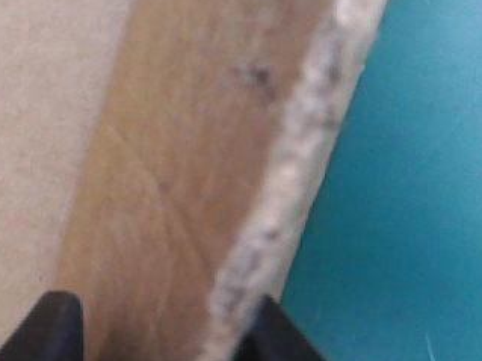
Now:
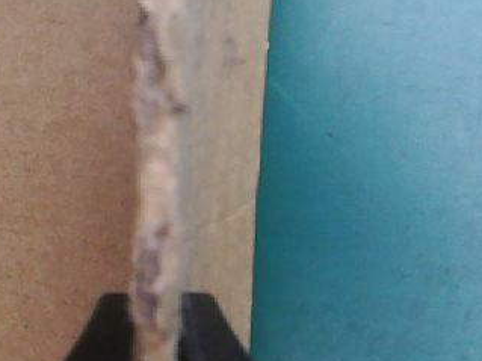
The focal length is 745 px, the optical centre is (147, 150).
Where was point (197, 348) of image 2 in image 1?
on the gripper
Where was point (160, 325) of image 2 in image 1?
moved
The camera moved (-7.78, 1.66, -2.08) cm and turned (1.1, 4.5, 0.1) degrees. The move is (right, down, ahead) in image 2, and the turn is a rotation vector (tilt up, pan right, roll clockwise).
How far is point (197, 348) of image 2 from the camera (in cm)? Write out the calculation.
Match in image 1: it moves with the camera, so can't triangulate
Depth ≈ 9.8 cm
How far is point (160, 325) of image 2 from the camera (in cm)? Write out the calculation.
Match in image 1: it moved, so can't triangulate
Depth ≈ 9.7 cm
